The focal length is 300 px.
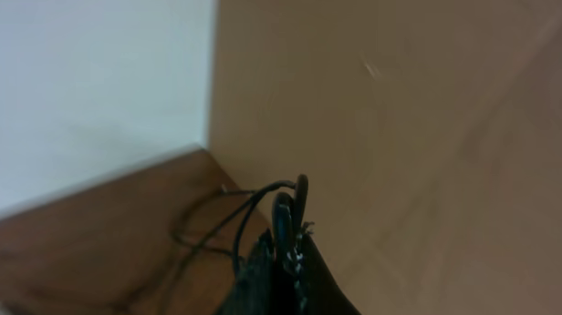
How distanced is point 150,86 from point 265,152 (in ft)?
0.740

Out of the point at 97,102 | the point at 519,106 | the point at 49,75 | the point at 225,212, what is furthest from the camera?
the point at 225,212

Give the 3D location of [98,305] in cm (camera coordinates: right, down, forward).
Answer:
(-26.2, 21.3, 41.8)

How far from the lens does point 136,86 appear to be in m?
0.482

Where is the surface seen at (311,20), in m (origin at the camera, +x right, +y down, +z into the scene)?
(0.035, -0.159, 0.341)

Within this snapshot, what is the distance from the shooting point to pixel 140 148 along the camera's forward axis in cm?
57.1

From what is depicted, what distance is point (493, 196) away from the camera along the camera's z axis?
0.269m

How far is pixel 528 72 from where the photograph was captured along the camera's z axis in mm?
223

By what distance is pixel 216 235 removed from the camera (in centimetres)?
54.4

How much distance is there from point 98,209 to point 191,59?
317 millimetres

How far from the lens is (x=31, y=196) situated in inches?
18.68

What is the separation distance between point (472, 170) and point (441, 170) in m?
0.027

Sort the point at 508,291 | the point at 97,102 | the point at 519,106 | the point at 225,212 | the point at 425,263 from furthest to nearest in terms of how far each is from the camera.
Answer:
the point at 225,212 > the point at 97,102 > the point at 425,263 > the point at 508,291 > the point at 519,106

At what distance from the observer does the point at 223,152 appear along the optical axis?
624mm

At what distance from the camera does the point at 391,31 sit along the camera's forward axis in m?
0.281

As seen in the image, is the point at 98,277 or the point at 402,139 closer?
the point at 402,139

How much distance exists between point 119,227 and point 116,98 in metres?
0.221

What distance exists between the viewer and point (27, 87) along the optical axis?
0.377 meters

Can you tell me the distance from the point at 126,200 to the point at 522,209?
58.0 centimetres

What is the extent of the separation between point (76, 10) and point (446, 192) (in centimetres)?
48.0

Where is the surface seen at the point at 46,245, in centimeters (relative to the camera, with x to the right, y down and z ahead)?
(-37.1, 13.9, 45.9)

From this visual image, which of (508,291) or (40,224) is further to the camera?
(40,224)

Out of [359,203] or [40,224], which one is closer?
[359,203]
